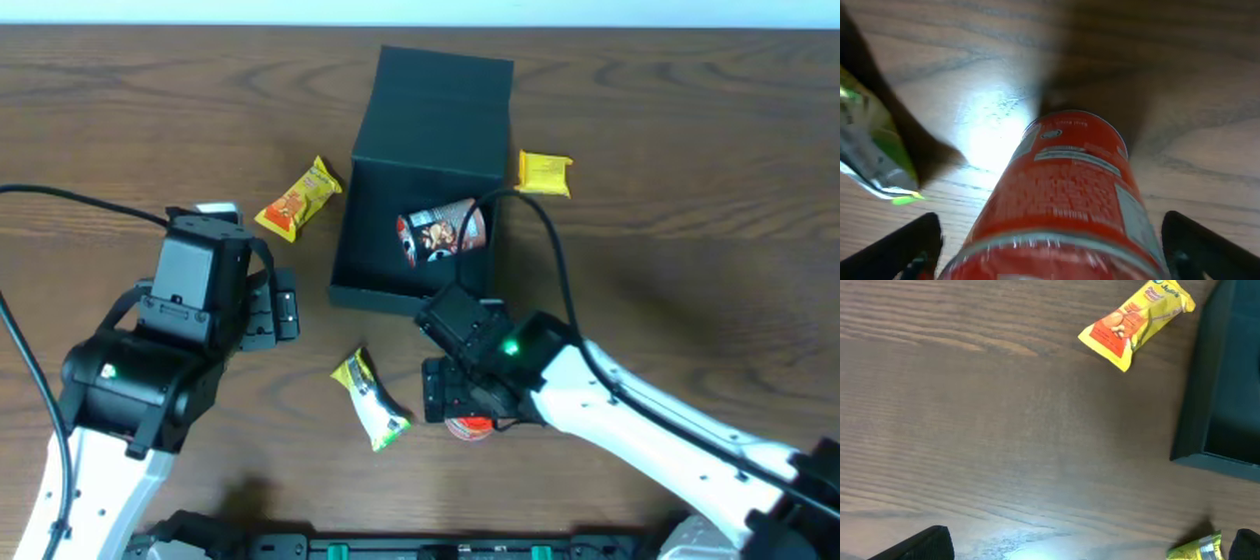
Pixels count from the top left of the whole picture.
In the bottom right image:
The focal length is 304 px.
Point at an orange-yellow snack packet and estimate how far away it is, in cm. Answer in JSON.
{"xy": [1135, 322], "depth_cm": 30.4}
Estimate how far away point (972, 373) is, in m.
0.33
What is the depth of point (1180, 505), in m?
0.31
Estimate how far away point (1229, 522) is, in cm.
30.3
